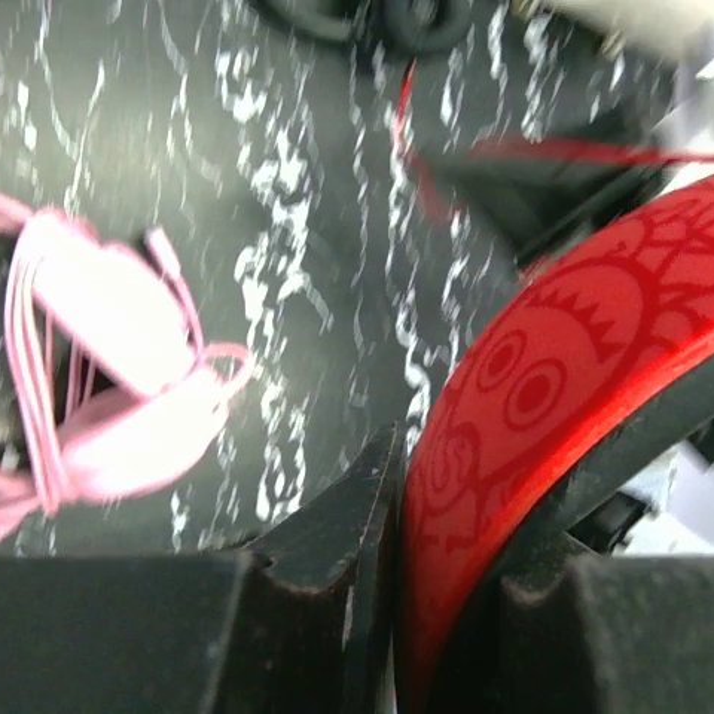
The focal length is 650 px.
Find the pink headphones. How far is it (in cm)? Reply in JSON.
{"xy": [139, 430], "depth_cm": 33.9}
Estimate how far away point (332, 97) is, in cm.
48.5
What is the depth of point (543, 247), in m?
0.362
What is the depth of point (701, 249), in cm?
7.6
